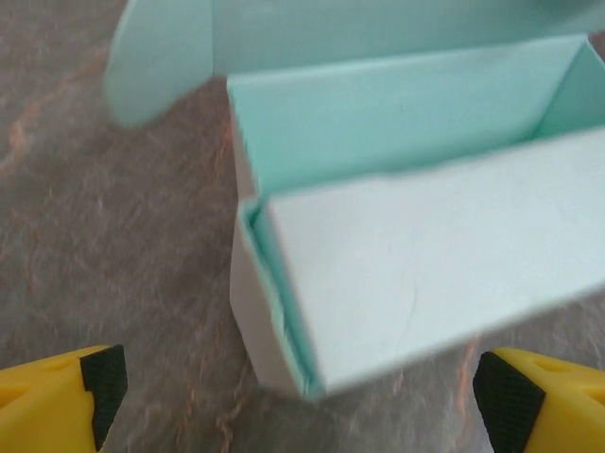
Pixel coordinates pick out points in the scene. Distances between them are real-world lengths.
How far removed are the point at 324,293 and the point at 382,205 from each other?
0.080 feet

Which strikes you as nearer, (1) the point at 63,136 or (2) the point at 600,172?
(2) the point at 600,172

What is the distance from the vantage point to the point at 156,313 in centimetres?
16.5

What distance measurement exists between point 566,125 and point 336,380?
152 mm

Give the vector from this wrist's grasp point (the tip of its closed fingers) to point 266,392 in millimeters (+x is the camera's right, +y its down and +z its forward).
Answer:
(-15, 35, 63)

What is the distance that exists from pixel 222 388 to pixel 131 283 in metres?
0.063

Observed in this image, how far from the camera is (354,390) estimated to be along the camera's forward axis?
0.530 ft

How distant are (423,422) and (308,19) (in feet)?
0.528

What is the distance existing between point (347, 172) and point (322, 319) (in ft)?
0.267

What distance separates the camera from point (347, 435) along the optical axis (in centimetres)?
15.3

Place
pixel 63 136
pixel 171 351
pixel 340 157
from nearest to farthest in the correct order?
pixel 340 157 → pixel 171 351 → pixel 63 136

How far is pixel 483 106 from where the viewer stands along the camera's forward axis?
14.3cm

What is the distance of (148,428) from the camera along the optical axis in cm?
14.4

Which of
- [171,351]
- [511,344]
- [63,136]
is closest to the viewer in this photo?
[171,351]

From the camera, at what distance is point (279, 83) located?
0.107 m

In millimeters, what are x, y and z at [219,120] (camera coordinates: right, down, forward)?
(-47, -64, 223)

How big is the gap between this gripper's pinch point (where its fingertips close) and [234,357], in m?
0.077

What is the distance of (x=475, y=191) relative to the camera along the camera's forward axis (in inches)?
3.45

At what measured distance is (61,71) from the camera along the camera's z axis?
0.223 meters

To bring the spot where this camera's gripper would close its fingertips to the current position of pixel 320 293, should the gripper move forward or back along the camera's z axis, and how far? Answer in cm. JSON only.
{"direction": "back", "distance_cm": 2.2}

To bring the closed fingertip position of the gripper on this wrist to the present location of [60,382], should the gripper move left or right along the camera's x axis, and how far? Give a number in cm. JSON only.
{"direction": "left", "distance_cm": 4.7}

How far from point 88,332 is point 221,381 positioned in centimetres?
6.1

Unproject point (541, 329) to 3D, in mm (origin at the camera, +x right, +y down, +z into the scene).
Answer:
(124, 52, 188)

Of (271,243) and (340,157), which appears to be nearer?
(271,243)

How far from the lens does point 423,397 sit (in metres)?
0.164

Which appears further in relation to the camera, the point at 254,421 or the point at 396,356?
the point at 254,421

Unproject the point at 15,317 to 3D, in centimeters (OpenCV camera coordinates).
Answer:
(-12.0, 3.8, 15.6)
